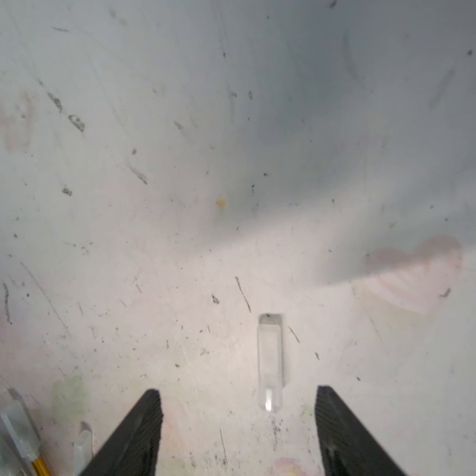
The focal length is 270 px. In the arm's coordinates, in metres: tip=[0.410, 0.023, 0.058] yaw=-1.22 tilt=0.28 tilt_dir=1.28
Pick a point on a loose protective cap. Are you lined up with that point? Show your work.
Loose protective cap: pixel (270, 362)
Where the gripper would land: (253, 323)
Error right in the picture ≈ 0.010 m
Error up in the picture ≈ -0.020 m
Picture right, in the arm's axes = (cos(yaw), sin(yaw)) = (cos(-1.22), sin(-1.22)) = (0.344, -0.939)
Picture up, in the arm's axes = (-sin(yaw), cos(yaw)) = (0.939, 0.344)
Move = error right × picture right + error up × picture up = 0.010 × (0.344, -0.939) + (-0.020) × (0.939, 0.344) = (-0.015, -0.016) m
Goal = tip + move = (0.410, 0.023) + (-0.015, -0.016) = (0.395, 0.007) m
Length of the move = √((-0.015)² + (-0.016)²) = 0.022 m
Lined up (within 0.02 m)? 0.022 ≥ 0.02, so no
